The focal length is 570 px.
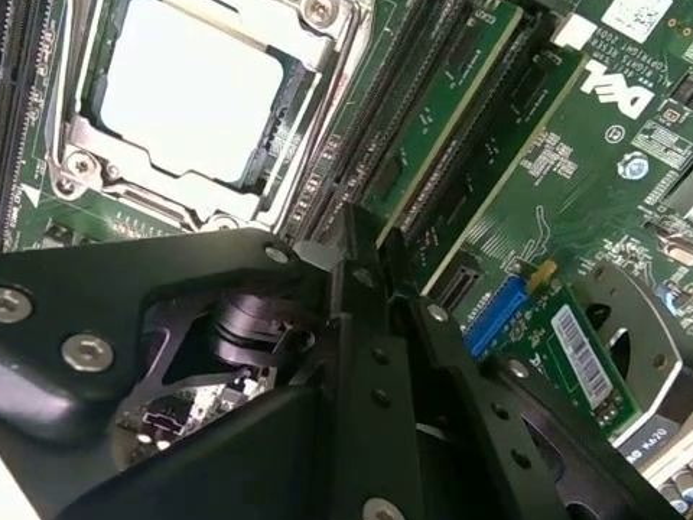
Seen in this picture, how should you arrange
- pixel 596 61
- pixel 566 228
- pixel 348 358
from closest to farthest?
pixel 348 358 → pixel 596 61 → pixel 566 228

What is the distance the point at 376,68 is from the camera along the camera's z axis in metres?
0.154

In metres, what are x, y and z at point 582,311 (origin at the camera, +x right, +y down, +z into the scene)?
(0.061, 0.013, 0.151)

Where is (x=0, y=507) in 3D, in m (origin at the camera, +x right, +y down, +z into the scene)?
(-0.040, 0.029, 0.064)

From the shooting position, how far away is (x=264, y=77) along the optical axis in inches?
5.97

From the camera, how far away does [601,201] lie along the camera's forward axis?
17.2 centimetres

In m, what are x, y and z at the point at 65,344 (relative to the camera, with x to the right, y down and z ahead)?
(-0.035, 0.010, 0.069)

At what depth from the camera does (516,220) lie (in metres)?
0.177

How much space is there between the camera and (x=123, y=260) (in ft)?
0.290

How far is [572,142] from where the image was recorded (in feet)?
0.538

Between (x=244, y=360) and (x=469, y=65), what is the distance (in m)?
0.094

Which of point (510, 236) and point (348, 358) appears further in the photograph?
point (510, 236)

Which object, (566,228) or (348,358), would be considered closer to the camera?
(348,358)

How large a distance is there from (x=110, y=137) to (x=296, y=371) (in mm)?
95

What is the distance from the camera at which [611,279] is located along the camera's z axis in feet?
0.492

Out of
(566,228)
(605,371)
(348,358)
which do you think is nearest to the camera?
(348,358)

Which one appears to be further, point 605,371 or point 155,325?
point 605,371

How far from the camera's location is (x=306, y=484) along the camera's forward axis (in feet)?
0.230

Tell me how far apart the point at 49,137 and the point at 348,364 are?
131 millimetres

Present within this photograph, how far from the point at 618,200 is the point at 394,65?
0.078 m

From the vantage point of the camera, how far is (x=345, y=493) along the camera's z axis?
64 mm

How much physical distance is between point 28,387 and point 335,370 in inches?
1.64
